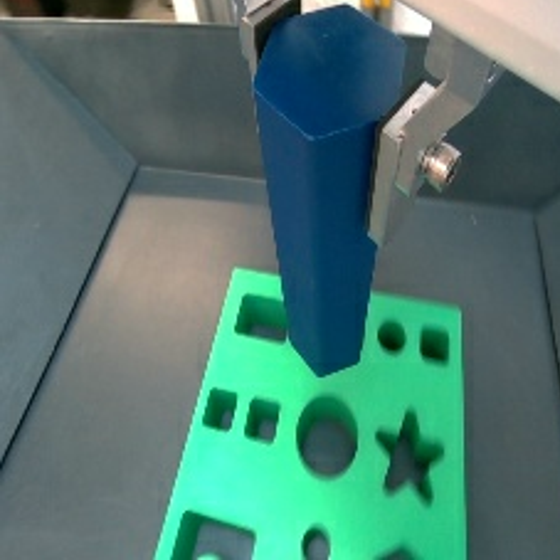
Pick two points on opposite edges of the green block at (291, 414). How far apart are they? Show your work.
Actual span ≈ 23.2 cm
Edge pixels: (196, 414), (462, 414)
Apparent span = 462 - 196 = 266 px
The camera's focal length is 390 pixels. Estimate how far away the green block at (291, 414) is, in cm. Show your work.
Distance = focal length · actual span / apparent span = 390 · 23.2 / 266 = 34.0 cm
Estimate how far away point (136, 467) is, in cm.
37.1
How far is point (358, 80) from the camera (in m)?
0.12
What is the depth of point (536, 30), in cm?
6.6
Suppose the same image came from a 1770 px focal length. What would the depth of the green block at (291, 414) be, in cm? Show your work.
Distance = focal length · actual span / apparent span = 1770 · 23.2 / 266 = 154.4 cm
